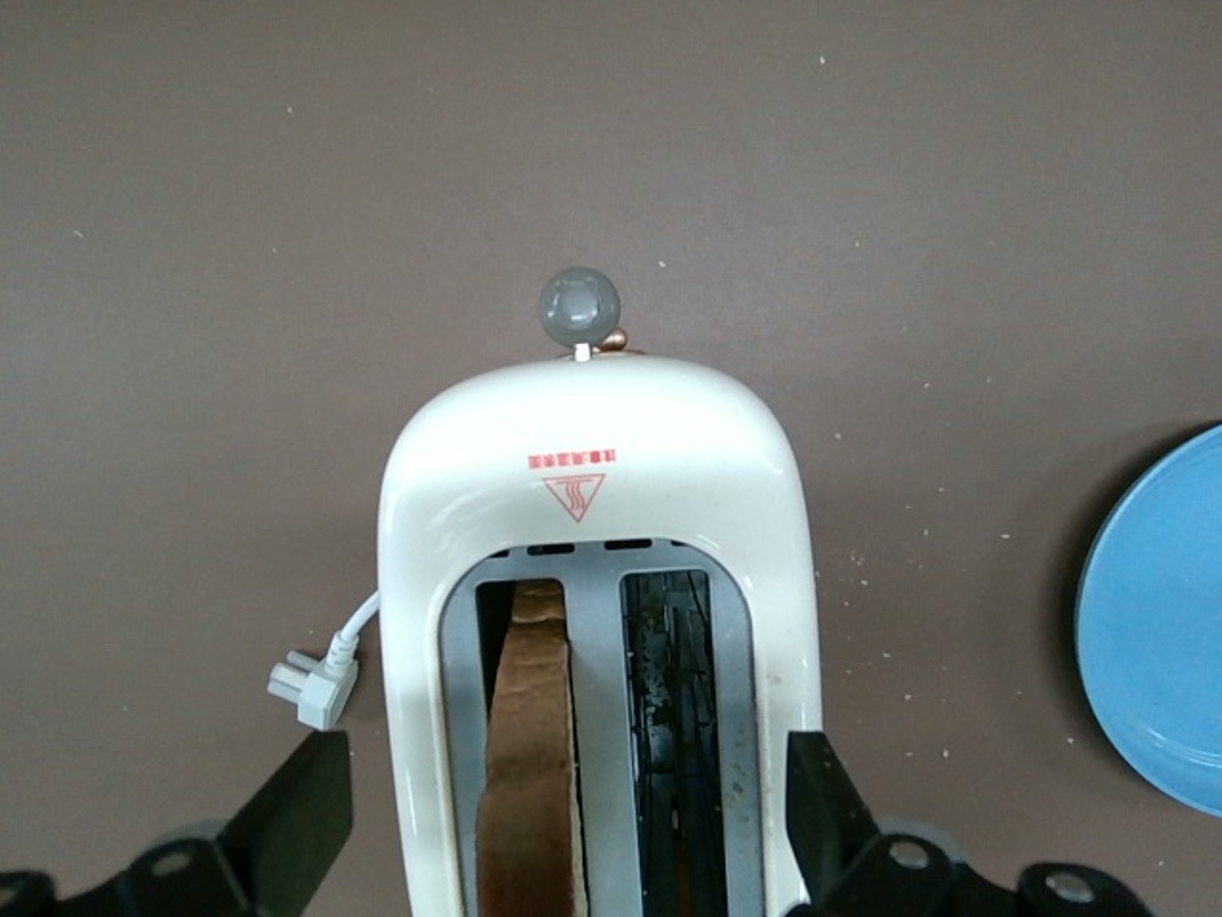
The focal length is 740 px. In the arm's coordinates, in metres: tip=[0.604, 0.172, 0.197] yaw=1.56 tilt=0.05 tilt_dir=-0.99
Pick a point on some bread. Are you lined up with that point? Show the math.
Bread: pixel (529, 747)
Going straight down, the gripper lands at: (578, 710)
Offset right in the picture ≈ -0.010 m
Offset up in the picture ≈ -0.003 m
Picture right, in the arm's axes = (cos(yaw), sin(yaw)) = (cos(1.56), sin(1.56)) = (0.011, 1.000)
Picture up, in the arm's axes = (-sin(yaw), cos(yaw)) = (-1.000, 0.011)
Move = offset right × picture right + offset up × picture up = -0.010 × (0.011, 1.000) + (-0.003) × (-1.000, 0.011) = (0.003, -0.010) m
New position = tip + move = (0.604, 0.172) + (0.003, -0.010) = (0.607, 0.162) m
Distance to move = √(0.003² + (-0.010)²) = 0.010 m
Lined up (within 0.02 m)? 0.010 < 0.02, so yes
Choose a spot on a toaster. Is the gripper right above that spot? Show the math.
Toaster: pixel (596, 633)
Going straight down, the gripper lands at: (578, 710)
Offset right in the picture ≈ 0.002 m
Offset up in the picture ≈ 0.008 m
Picture right, in the arm's axes = (cos(yaw), sin(yaw)) = (cos(1.56), sin(1.56)) = (0.011, 1.000)
Picture up, in the arm's axes = (-sin(yaw), cos(yaw)) = (-1.000, 0.011)
Move = offset right × picture right + offset up × picture up = 0.002 × (0.011, 1.000) + 0.008 × (-1.000, 0.011) = (-0.008, 0.002) m
New position = tip + move = (0.604, 0.172) + (-0.008, 0.002) = (0.596, 0.174) m
Distance to move = √((-0.008)² + 0.002²) = 0.008 m
Lined up (within 0.02 m)? 0.008 < 0.02, so yes
